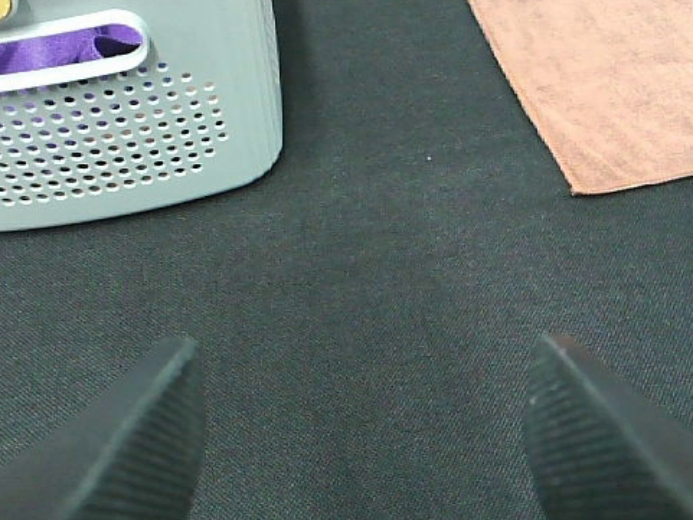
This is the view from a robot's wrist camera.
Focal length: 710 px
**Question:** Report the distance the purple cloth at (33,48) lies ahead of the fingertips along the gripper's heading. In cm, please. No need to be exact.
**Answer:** 27

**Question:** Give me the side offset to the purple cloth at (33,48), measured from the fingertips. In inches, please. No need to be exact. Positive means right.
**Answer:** -7

